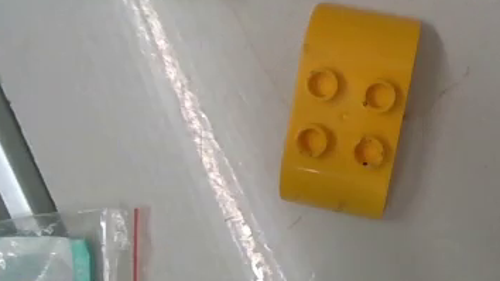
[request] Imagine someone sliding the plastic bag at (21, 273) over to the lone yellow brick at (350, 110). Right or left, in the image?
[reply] Right.
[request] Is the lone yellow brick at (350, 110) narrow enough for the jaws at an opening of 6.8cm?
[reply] Yes.
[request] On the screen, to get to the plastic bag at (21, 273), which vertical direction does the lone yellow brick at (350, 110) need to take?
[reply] Down.
